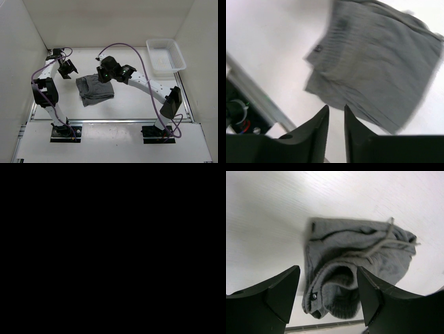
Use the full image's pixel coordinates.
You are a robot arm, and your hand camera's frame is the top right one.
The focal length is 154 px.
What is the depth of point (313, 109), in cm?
37.2
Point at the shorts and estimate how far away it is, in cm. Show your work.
Pixel: (382, 61)
Edges: (323, 37), (426, 87)
Span in pixels = sqrt((426 - 323)**2 + (87 - 37)**2) = 114 px
Physical span ~ 24.9 cm
Depth = focal length * physical span / span in pixels = 154 * 24.9 / 114 = 33.6 cm
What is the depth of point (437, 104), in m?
0.313
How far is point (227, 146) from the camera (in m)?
0.032
